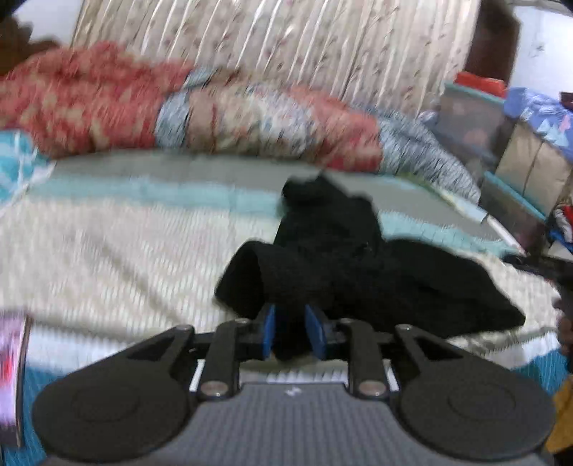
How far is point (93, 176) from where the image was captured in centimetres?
39.8

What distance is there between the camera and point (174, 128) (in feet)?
1.68

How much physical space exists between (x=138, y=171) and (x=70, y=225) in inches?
7.90

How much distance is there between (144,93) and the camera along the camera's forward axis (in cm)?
61.8

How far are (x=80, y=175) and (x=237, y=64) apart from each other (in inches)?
35.47

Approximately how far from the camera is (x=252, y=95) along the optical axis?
681mm

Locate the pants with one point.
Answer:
(344, 265)

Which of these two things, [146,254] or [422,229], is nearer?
[146,254]

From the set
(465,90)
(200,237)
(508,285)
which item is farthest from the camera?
(465,90)

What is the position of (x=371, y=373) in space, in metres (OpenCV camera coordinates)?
(0.021, 0.035, 0.063)

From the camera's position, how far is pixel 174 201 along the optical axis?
390 millimetres

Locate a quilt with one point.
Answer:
(222, 115)

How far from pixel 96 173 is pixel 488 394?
0.60 m

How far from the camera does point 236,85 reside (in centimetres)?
72.4

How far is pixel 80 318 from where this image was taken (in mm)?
178

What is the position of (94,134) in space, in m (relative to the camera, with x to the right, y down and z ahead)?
(-0.447, -0.247, 0.435)

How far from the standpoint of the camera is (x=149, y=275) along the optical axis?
0.799ft

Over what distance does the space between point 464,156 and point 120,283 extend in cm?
133.7

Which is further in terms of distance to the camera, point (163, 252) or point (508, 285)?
point (508, 285)
